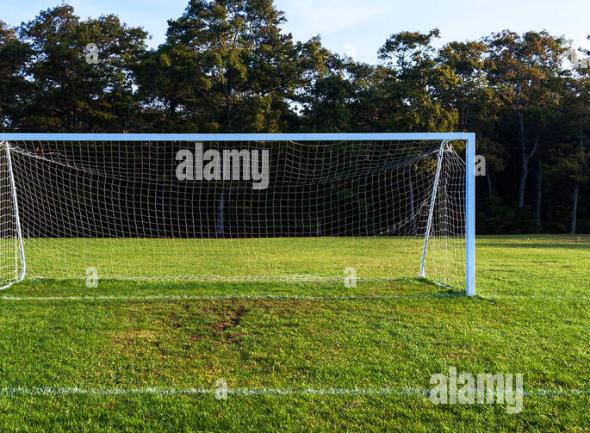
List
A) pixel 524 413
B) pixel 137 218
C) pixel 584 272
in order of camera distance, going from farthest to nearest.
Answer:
1. pixel 137 218
2. pixel 584 272
3. pixel 524 413

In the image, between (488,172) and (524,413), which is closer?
(524,413)

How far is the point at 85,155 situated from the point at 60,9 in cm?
975

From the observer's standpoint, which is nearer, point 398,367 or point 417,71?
point 398,367

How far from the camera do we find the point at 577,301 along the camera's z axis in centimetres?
821

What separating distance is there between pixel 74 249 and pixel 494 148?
2359cm

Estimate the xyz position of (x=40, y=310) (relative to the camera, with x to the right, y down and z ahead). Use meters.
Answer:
(-3.10, 1.15, 7.00)

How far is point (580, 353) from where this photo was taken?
5.63 metres

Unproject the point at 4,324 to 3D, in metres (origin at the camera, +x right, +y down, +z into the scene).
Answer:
(-3.16, 1.17, 6.20)

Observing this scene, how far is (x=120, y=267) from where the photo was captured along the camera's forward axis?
475 inches

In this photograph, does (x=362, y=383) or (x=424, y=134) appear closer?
(x=362, y=383)

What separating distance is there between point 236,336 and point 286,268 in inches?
237

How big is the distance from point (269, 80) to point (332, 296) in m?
21.2

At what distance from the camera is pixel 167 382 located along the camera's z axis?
14.8 feet

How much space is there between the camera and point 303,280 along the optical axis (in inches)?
401

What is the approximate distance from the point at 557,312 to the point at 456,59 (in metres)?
26.5

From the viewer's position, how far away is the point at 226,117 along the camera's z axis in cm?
2689

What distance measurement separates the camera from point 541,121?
32597mm

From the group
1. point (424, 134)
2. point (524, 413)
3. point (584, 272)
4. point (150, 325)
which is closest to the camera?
point (524, 413)

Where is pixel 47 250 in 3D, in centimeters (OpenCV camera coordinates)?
(-644, 90, 1493)

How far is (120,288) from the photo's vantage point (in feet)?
29.1

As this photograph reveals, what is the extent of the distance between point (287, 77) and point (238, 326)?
23815 millimetres

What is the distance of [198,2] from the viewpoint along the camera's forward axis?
27.6 meters
